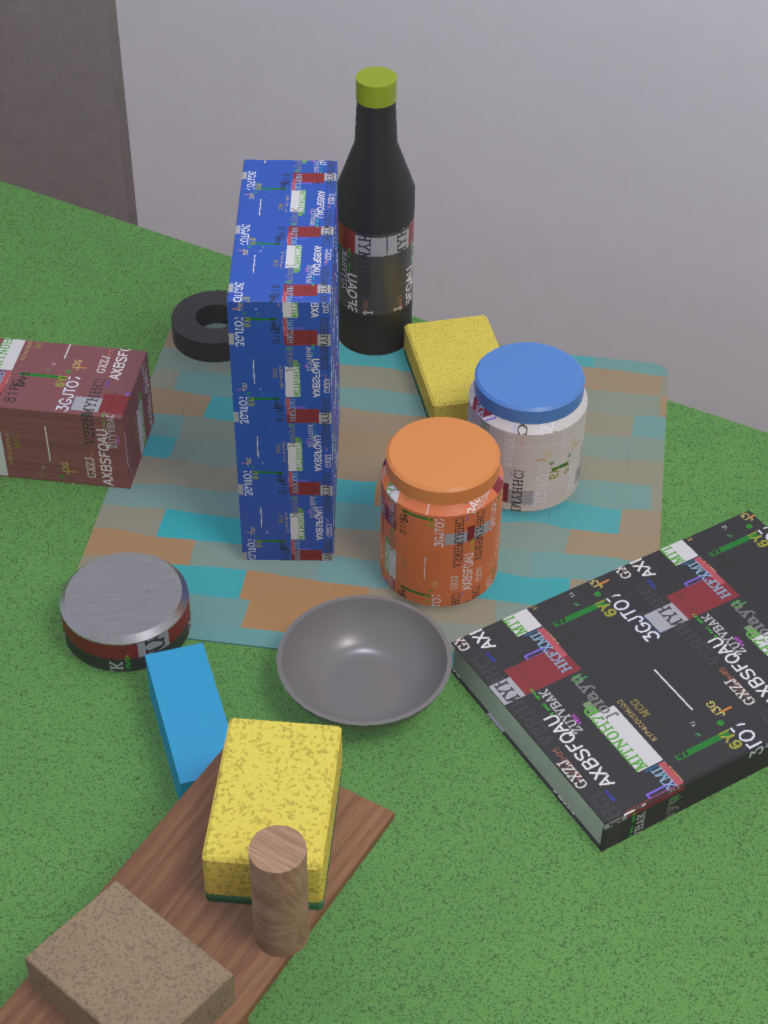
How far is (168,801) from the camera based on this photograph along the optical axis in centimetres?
110.1

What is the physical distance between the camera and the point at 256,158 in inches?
70.79

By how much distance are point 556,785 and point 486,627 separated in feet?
0.402

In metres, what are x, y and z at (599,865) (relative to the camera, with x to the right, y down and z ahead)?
(0.129, 0.211, 1.069)

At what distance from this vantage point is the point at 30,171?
2.717 metres

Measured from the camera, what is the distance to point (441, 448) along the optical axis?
1176 millimetres

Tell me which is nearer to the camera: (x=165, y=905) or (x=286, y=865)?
(x=286, y=865)

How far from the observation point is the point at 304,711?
1155 mm

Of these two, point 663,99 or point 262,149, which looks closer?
point 663,99

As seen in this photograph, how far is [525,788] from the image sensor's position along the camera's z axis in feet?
3.646

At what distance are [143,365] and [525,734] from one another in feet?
1.343

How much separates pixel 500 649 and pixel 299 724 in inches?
8.04

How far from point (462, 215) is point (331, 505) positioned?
582 millimetres

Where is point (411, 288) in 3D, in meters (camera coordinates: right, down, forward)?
(0.022, -0.176, 1.406)

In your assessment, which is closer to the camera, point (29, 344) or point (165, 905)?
point (165, 905)

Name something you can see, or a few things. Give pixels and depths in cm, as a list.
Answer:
- can (124, 611): 116.8 cm
- box (286, 358): 113.1 cm

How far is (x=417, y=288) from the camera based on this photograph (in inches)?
70.89

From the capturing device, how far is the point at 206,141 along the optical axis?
1.817 metres
